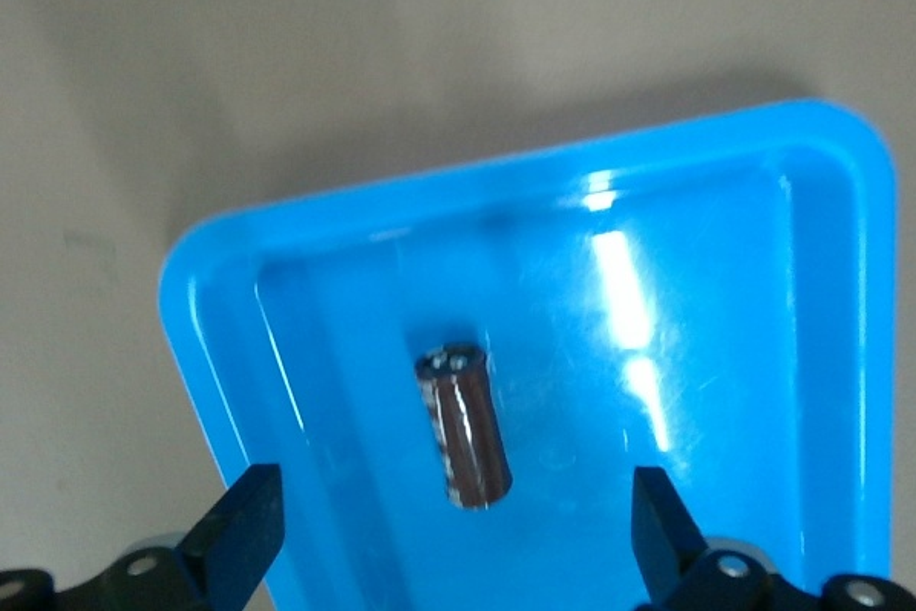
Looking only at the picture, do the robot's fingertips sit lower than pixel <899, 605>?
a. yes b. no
b
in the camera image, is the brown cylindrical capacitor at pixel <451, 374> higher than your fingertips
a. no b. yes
b
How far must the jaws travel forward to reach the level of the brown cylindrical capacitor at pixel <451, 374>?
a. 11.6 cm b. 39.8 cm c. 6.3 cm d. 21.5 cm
c
